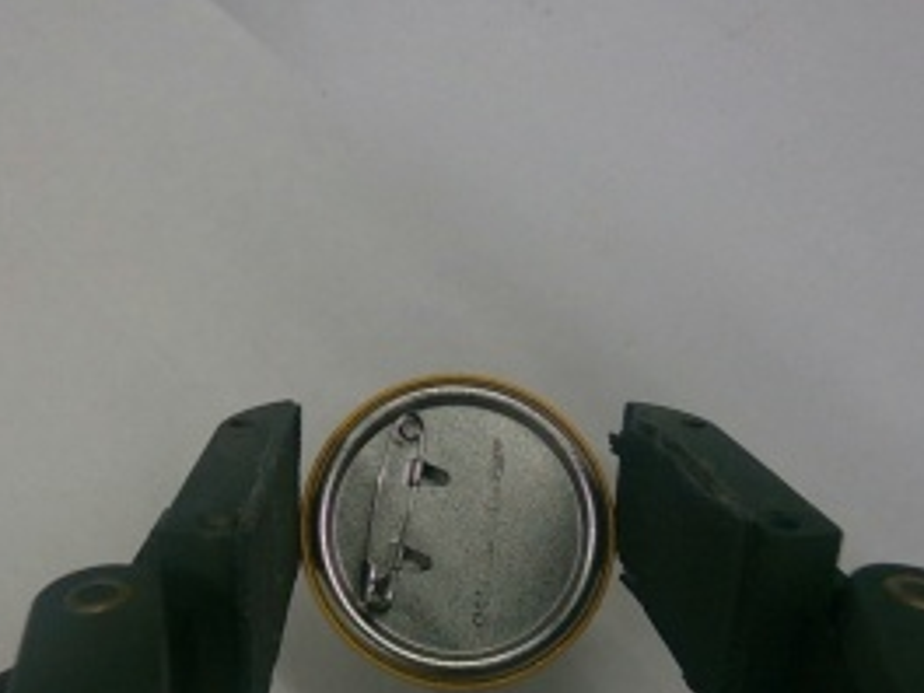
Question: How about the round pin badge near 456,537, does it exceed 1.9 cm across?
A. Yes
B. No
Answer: A.

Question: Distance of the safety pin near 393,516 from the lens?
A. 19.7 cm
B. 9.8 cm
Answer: B.

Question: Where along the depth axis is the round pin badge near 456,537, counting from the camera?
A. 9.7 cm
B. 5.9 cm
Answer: A.

